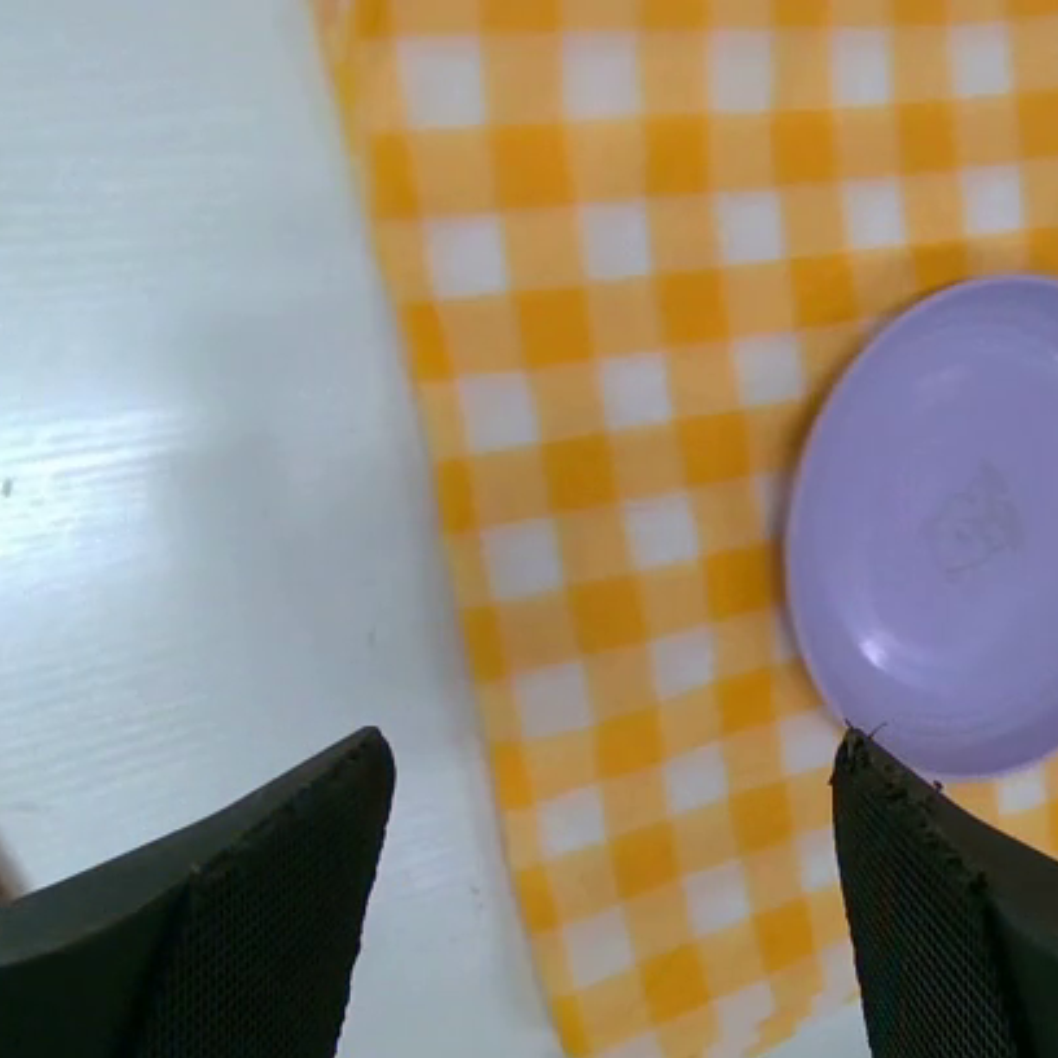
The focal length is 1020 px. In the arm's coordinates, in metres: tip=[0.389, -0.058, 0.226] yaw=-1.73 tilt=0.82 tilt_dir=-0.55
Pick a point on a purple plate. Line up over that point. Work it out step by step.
Purple plate: at (989, 504)
Where the gripper would land: (395, 598)
Offset right in the picture: about 0.240 m
Offset up in the picture: about 0.031 m
Picture right, in the arm's axes = (cos(yaw), sin(yaw)) = (cos(-1.73), sin(-1.73)) = (-0.159, -0.987)
Picture up, in the arm's axes = (-sin(yaw), cos(yaw)) = (0.987, -0.159)
Move = offset right * picture right + offset up * picture up = 0.240 * (-0.159, -0.987) + 0.031 * (0.987, -0.159) = (-0.008, -0.242) m
New position = tip + move = (0.389, -0.058) + (-0.008, -0.242) = (0.381, -0.300) m
Length of the move = sqrt((-0.008)^2 + (-0.242)^2) = 0.242 m
Lined up to begin with (within 0.02 m)? 0.242 >= 0.02, so no
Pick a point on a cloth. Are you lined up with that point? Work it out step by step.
Cloth: at (649, 208)
Where the gripper would land: (395, 598)
Offset right in the picture: about 0.087 m
Offset up in the picture: about 0.131 m
Picture right, in the arm's axes = (cos(yaw), sin(yaw)) = (cos(-1.73), sin(-1.73)) = (-0.159, -0.987)
Picture up, in the arm's axes = (-sin(yaw), cos(yaw)) = (0.987, -0.159)
Move = offset right * picture right + offset up * picture up = 0.087 * (-0.159, -0.987) + 0.131 * (0.987, -0.159) = (0.115, -0.107) m
New position = tip + move = (0.389, -0.058) + (0.115, -0.107) = (0.504, -0.165) m
Length of the move = sqrt(0.115^2 + (-0.107)^2) = 0.157 m
Lined up (within 0.02 m)? 0.157 >= 0.02, so no
